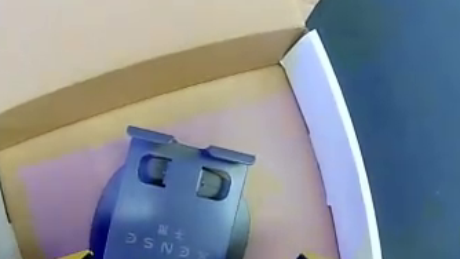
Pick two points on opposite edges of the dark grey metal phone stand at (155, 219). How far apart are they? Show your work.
True size ≈ 8.1 cm
Opposite edges: (98, 205), (246, 241)
Size in the image = √((246 - 98)² + (241 - 205)²) = 152 px
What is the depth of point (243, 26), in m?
0.117
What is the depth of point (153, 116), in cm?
15.4
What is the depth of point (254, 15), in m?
0.115
